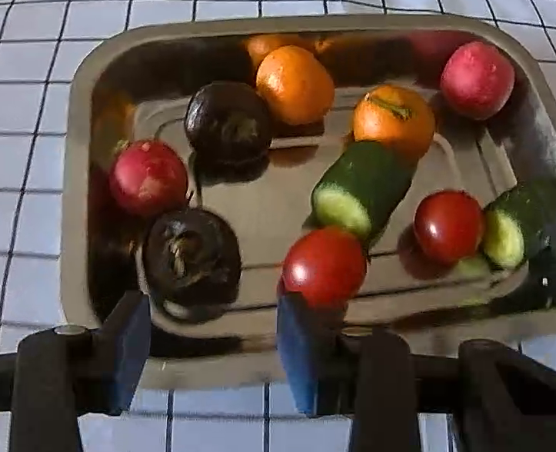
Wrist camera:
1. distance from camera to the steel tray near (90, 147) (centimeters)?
roughly 25.1 cm
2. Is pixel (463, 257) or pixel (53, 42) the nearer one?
pixel (463, 257)
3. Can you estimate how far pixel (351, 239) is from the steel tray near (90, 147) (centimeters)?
roughly 12.5 cm
